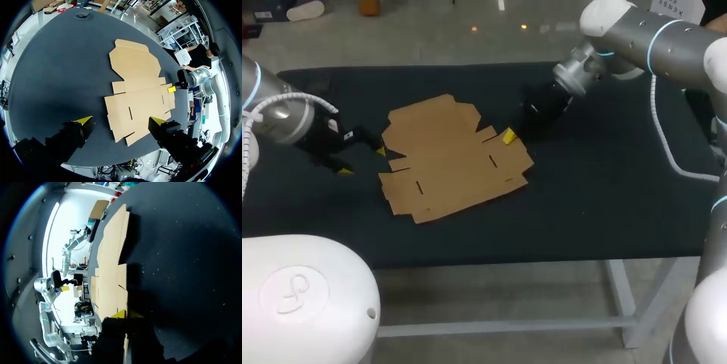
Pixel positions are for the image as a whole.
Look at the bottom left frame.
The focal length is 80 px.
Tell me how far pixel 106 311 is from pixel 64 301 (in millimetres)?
3917

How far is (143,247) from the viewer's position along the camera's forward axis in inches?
4.61

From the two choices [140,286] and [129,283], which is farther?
[129,283]

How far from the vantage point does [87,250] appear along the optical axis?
264.6cm

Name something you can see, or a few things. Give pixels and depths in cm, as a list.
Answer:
- cardboard [110,257]: 18.3 cm

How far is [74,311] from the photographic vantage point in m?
2.764

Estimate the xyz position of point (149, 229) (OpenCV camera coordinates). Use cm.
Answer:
(3.6, -8.1, 10.6)

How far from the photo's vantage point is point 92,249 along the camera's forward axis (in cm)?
53.8

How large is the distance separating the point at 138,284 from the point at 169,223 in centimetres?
10.3

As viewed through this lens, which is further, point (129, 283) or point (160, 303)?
point (129, 283)

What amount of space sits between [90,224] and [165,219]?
7.168ft

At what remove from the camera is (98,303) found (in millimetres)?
286

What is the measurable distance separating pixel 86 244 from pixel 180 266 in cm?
318.4

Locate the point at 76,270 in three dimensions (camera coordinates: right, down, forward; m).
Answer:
(-1.174, -0.198, 1.584)

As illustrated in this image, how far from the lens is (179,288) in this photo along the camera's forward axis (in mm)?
70

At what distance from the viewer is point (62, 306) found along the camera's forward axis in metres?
2.710

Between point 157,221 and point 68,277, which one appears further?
point 68,277

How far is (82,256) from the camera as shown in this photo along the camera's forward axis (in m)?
2.674
